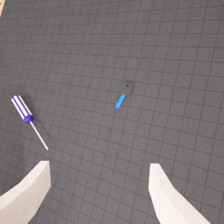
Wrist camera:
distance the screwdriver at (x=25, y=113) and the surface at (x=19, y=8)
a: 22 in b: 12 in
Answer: b
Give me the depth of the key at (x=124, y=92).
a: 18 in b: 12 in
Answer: b
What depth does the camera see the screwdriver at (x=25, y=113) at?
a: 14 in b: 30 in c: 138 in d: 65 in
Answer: a
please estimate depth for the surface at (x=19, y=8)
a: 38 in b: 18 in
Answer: b
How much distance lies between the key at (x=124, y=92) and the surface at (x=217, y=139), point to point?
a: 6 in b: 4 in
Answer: a
